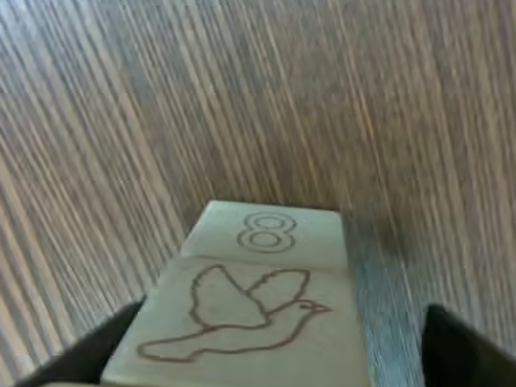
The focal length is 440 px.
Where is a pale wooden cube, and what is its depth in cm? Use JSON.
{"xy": [246, 335], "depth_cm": 6.3}
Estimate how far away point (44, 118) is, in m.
0.100
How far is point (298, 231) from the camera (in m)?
0.093
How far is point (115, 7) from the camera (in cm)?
9.3
